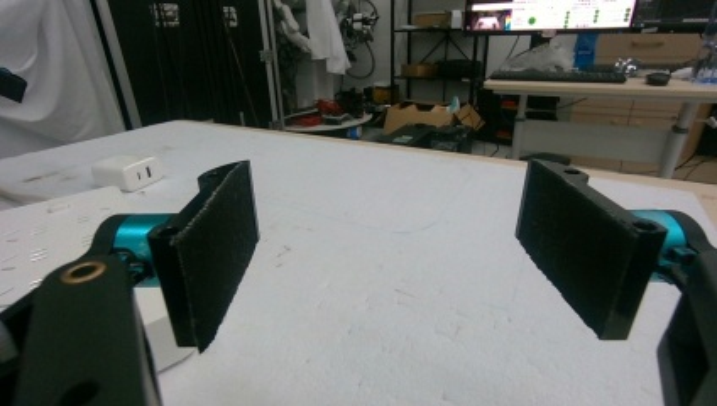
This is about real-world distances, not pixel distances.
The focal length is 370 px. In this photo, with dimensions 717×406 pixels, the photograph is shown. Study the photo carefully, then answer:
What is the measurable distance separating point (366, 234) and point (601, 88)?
1213 mm

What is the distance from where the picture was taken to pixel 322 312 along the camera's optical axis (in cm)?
21.1

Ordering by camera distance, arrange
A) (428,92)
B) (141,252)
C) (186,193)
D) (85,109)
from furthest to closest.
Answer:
1. (428,92)
2. (85,109)
3. (186,193)
4. (141,252)

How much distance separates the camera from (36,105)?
1394 mm

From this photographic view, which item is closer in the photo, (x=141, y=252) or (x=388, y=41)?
(x=141, y=252)

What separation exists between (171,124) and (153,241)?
0.709 meters

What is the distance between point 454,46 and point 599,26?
6.115ft

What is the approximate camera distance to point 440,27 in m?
2.924

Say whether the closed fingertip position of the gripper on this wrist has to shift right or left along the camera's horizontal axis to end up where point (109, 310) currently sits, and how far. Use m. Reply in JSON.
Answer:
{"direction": "left", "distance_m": 0.047}

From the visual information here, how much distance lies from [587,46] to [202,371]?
1.828 metres

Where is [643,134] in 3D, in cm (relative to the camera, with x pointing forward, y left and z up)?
(151.0, -118.1, 28.0)

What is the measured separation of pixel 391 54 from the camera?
332.2cm

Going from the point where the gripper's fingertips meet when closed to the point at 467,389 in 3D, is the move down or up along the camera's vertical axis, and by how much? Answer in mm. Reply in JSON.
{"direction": "down", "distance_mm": 77}

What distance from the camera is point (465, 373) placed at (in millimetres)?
170

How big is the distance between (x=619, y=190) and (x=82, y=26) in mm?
1875

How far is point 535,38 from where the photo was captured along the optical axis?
154.4 centimetres

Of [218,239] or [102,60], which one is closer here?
[218,239]

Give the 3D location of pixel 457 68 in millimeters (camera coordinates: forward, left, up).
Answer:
(2941, -794, 1072)

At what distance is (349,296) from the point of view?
8.76 inches

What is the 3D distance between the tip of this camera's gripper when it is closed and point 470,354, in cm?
10.7

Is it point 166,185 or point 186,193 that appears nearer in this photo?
point 186,193

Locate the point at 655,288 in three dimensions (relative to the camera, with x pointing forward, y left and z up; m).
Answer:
(0.220, -0.179, -0.052)

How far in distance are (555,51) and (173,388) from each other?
1.732m

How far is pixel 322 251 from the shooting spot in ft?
0.883

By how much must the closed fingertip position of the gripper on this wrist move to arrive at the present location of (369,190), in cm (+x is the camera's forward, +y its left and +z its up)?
(25.8, -0.2, 1.8)

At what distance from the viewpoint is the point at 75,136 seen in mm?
1524

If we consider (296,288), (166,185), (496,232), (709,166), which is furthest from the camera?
(709,166)
